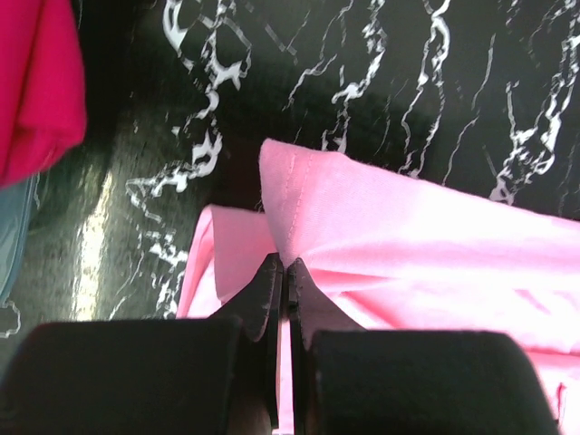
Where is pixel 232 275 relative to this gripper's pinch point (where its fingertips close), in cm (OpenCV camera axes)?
(-2.9, 0.9, 3.4)

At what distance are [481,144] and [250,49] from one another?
0.19 meters

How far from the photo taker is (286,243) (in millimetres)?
150

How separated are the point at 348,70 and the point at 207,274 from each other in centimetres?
15.9

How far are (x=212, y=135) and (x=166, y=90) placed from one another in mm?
36

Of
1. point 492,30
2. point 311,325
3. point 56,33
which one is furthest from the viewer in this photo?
point 492,30

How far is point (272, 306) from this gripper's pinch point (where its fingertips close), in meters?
0.06

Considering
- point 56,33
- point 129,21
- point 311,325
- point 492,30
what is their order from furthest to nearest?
point 492,30 > point 129,21 > point 56,33 > point 311,325

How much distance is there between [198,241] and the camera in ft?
0.71

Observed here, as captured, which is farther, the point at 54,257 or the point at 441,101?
the point at 441,101

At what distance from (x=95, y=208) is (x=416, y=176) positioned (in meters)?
0.22

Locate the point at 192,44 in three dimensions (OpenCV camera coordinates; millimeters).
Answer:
(-57, -101, 201)

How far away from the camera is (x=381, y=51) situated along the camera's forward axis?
0.24 meters

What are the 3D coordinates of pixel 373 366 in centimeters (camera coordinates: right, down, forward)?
(0.7, 1.3, 3.2)

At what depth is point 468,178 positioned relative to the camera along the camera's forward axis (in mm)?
284

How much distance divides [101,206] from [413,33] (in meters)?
0.23

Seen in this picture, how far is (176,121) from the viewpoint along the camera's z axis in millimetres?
209

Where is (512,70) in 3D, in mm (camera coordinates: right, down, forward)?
(172, -117, 271)

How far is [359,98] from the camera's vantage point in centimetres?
23.9

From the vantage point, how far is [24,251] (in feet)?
0.66

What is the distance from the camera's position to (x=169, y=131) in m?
0.21

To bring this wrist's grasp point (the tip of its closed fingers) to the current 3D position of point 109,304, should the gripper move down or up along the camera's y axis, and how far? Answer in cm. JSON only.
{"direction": "down", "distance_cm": 3.4}

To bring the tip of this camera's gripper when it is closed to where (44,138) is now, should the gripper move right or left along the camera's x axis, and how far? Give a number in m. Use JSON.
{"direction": "left", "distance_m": 0.076}

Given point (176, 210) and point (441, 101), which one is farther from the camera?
point (441, 101)

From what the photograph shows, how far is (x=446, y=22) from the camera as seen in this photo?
24.5 centimetres

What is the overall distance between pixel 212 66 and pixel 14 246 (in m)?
0.15

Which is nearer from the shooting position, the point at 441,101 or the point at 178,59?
the point at 178,59
